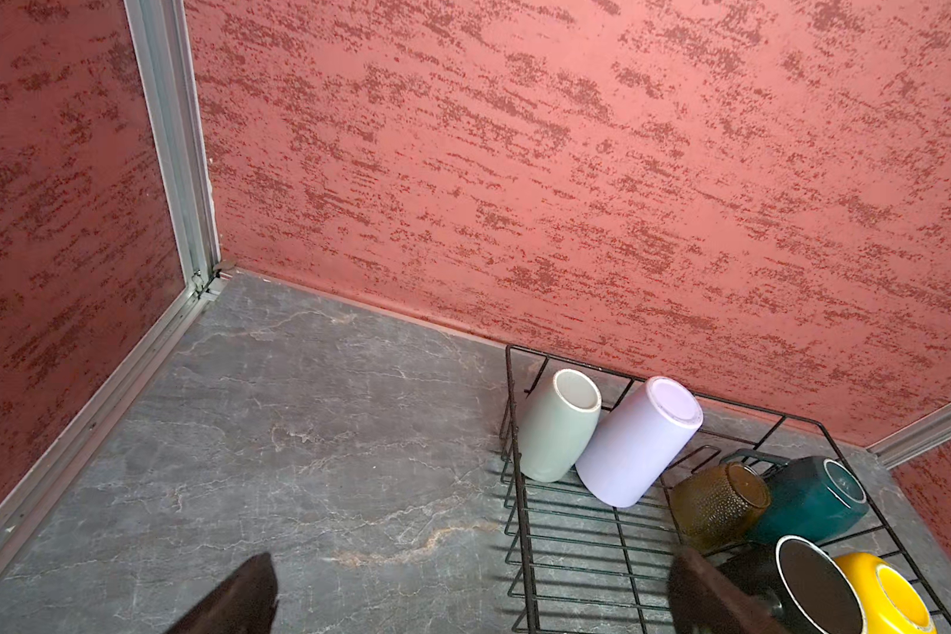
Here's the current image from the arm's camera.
- Which way should the gripper move sideways to get away from the dark mug at column 787, row 574, left or right?
A: left
B: right
- A
- The gripper won't move. Which way, right or left in this image, does the rack at column 591, row 552 have to travel to get in line with it?
A: left
B: right
- A
